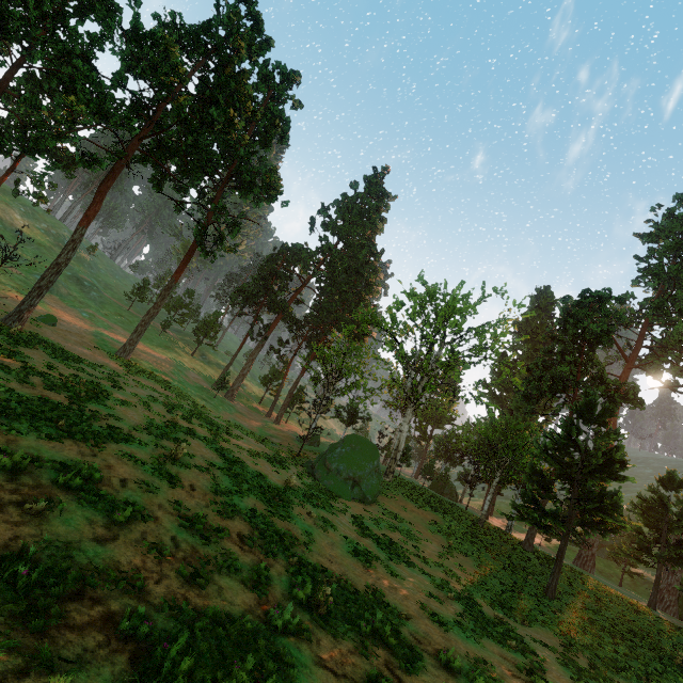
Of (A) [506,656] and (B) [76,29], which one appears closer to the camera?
(A) [506,656]

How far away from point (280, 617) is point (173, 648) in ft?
10.9

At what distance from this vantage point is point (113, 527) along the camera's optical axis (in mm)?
8531

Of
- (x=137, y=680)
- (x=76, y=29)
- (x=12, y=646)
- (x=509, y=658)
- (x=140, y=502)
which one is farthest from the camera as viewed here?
(x=76, y=29)

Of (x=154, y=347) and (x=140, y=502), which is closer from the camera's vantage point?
(x=140, y=502)

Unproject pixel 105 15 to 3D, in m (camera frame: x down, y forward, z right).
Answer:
(-25.64, 26.86, -18.59)

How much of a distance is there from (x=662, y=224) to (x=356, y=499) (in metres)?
60.6

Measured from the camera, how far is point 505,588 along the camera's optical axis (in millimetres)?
21438

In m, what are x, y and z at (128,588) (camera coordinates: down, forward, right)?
(5.00, 6.91, -4.31)

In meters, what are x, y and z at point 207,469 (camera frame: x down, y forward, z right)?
(5.97, 15.98, -6.27)

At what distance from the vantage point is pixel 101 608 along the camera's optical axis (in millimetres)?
6117

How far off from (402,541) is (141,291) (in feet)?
180

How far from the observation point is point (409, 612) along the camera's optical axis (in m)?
13.1

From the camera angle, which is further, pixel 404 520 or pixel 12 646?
pixel 404 520

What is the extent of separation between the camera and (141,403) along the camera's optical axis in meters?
21.4

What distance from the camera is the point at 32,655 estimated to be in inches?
174

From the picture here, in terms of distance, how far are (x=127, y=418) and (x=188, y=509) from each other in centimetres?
823

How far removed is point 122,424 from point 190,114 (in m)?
28.4

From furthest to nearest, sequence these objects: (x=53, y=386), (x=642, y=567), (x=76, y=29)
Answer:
(x=642, y=567), (x=76, y=29), (x=53, y=386)

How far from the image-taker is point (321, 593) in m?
9.91

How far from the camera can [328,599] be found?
34.4ft

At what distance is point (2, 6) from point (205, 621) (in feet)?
117

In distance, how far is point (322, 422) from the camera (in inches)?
3120
